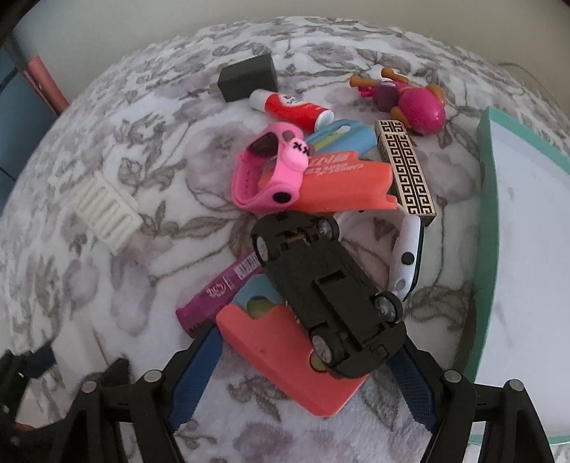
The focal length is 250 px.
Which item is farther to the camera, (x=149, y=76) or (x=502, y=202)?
(x=149, y=76)

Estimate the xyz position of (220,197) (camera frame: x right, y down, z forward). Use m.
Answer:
(-0.043, -0.023, 0.160)

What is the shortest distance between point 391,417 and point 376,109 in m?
0.22

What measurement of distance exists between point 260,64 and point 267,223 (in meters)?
0.17

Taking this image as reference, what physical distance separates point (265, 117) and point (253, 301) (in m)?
0.15

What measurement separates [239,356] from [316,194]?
0.297ft

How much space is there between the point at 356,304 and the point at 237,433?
0.10 m

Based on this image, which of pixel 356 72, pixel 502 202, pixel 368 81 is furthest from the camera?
pixel 356 72

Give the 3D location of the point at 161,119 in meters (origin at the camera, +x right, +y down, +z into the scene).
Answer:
(-0.133, -0.123, 0.222)

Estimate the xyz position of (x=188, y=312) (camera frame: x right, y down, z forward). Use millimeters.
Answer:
(-52, 42, 120)

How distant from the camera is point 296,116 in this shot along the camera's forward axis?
0.532 ft

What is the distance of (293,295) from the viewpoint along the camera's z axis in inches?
3.29

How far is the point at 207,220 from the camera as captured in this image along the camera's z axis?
0.504 feet

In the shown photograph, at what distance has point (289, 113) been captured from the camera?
164mm

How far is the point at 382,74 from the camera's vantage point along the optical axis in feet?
0.56

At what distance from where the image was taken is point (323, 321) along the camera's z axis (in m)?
0.08

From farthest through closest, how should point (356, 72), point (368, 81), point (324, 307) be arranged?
1. point (356, 72)
2. point (368, 81)
3. point (324, 307)

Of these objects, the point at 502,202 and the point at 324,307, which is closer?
the point at 324,307

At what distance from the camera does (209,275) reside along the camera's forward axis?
13.7cm

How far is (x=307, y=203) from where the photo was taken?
114 millimetres

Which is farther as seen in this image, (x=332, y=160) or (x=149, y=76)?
(x=149, y=76)

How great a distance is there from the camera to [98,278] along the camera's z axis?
15.0cm

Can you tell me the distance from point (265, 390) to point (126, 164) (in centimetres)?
22.9
